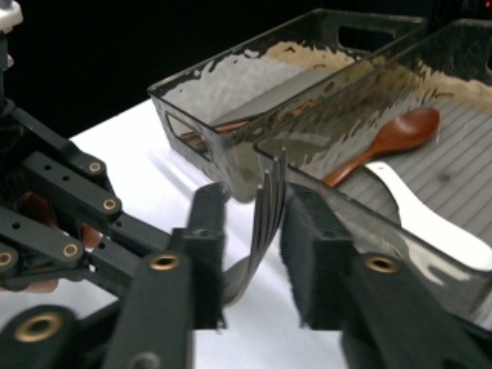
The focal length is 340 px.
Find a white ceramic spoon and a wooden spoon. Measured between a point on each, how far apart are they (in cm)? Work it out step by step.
White ceramic spoon: pixel (449, 239), depth ≈ 21.1 cm
Wooden spoon: pixel (406, 132), depth ≈ 29.6 cm
Gap across the image ≈ 8.3 cm
Depth gap = 29.6 − 21.1 = 8.5 cm
Straight-line distance = √(gap across the image² + depth gap²) = √(8.3² + 8.5²) = 11.9 cm
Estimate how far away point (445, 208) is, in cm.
24.8
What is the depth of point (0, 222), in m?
0.13
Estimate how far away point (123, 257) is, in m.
0.13
